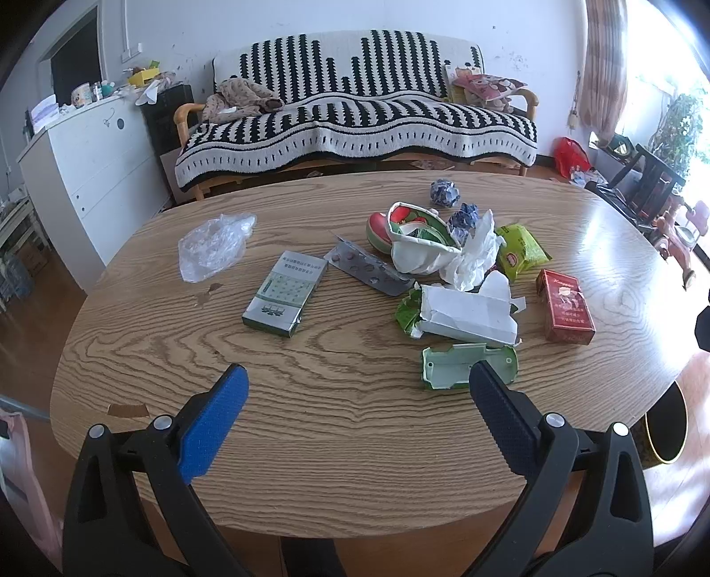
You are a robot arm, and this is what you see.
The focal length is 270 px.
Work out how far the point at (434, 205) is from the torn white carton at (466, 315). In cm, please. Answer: 24.9 cm
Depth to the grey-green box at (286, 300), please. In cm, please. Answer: 27.2 cm
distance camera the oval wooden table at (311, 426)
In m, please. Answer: 0.195 m
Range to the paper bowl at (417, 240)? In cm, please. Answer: 23.9 cm
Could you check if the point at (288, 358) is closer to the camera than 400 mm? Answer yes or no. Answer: yes
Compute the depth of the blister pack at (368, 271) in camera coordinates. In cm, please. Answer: 31.0 cm
